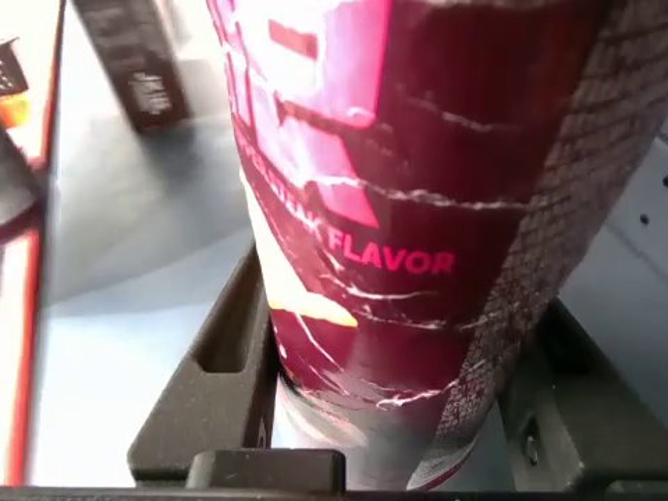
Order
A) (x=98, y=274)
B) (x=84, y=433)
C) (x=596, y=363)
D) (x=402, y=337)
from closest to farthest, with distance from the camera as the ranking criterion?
1. (x=402, y=337)
2. (x=596, y=363)
3. (x=84, y=433)
4. (x=98, y=274)

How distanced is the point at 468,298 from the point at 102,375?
22.3 centimetres

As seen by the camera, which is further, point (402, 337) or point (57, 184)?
point (57, 184)

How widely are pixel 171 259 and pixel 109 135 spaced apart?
0.154 meters

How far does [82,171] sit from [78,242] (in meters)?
0.074

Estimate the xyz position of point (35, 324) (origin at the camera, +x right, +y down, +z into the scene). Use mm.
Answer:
(-161, 40, 249)

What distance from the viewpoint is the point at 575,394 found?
0.248ft

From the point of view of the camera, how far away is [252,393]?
7.6cm

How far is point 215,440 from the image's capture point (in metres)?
0.069

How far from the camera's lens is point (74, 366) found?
23.0 cm

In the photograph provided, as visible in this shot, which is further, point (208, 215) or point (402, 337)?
point (208, 215)

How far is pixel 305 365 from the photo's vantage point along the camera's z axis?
0.245 ft

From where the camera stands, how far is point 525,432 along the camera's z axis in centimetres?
8.5

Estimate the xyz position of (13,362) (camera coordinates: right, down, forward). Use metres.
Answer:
(-0.164, 0.057, 0.235)

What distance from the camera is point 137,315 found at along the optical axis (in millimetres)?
249

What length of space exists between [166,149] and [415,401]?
31.6 cm

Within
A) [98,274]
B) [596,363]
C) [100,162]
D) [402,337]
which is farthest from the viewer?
[100,162]

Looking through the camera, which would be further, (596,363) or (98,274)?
(98,274)

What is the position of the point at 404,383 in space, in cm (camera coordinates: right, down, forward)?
(1.1, 2.0, 6.8)

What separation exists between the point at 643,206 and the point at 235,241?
0.221 meters

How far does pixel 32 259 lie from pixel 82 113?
16.2cm

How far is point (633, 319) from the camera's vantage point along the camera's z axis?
0.214 meters

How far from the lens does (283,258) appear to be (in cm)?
6.1
